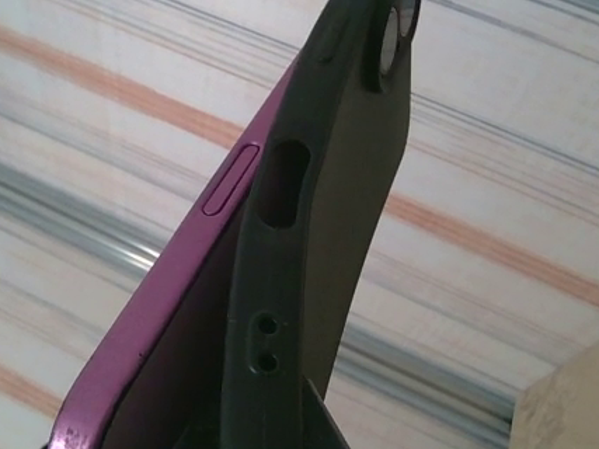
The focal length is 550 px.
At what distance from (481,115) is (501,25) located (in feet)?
0.272

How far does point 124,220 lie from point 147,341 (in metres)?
0.769

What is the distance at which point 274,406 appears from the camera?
8.0 centimetres

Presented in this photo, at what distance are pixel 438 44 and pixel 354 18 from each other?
353 millimetres

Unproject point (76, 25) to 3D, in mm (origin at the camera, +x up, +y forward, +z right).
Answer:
(216, 581, -243)

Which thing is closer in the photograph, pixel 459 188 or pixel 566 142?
pixel 566 142

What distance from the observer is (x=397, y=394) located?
2.633ft

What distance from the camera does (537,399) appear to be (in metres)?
0.715

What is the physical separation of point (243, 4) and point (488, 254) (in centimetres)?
36.0

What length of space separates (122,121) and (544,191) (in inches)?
18.75

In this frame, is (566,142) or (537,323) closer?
(566,142)

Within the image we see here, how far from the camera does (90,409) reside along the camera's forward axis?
0.097 m

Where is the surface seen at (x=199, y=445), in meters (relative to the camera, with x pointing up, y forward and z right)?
(-0.033, 0.081, -0.015)

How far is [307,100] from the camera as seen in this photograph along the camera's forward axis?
114mm

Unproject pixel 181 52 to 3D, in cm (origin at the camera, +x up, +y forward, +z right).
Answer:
(17.6, 55.6, -12.1)

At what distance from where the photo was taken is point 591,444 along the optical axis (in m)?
0.570

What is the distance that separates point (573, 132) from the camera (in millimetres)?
469

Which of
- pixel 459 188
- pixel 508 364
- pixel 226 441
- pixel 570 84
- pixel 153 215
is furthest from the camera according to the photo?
pixel 153 215

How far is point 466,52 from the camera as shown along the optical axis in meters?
0.451

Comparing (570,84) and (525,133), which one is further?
(525,133)

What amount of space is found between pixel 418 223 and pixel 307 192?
0.524 meters

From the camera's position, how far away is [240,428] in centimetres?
7.8

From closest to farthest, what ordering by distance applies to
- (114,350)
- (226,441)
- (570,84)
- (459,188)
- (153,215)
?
(226,441), (114,350), (570,84), (459,188), (153,215)
